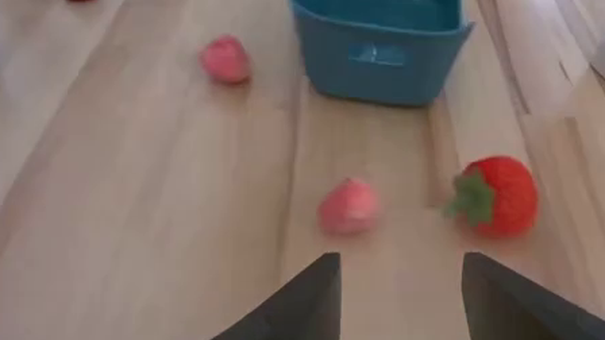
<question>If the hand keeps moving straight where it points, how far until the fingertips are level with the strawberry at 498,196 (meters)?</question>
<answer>0.090</answer>
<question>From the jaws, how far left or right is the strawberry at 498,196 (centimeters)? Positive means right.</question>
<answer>4.9</answer>
